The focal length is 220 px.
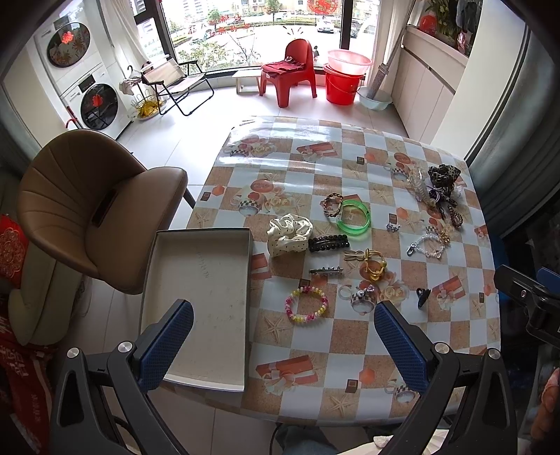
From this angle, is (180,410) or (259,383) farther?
(180,410)

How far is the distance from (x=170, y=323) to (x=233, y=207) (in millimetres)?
392

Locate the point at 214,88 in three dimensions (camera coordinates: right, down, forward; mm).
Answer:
(-733, -1620, 1823)

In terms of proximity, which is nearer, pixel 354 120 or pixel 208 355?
pixel 208 355

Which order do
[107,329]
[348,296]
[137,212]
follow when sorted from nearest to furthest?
[348,296], [137,212], [107,329]

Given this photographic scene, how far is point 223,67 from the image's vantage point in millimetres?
1685

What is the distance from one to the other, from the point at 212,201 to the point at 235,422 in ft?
3.00

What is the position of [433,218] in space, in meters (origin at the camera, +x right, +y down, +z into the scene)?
(0.364, -0.051, 0.428)

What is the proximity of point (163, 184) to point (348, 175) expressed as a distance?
609 mm

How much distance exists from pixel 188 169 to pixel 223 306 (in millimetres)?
1214

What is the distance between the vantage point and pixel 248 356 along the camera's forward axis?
1.068 feet

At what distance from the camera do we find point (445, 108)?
2.407 feet

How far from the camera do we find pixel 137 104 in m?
1.62

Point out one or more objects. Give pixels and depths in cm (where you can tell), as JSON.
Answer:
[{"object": "box", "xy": [196, 280], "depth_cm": 38.5}, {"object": "beaded bracelet", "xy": [307, 303]}, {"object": "green bangle", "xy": [354, 218]}, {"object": "spotted cream scrunchie", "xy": [289, 233], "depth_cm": 39.6}]

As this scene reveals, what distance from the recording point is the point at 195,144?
4.593 feet

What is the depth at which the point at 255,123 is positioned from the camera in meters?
0.58

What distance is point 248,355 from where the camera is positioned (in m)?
0.33

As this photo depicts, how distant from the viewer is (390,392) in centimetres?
27.7
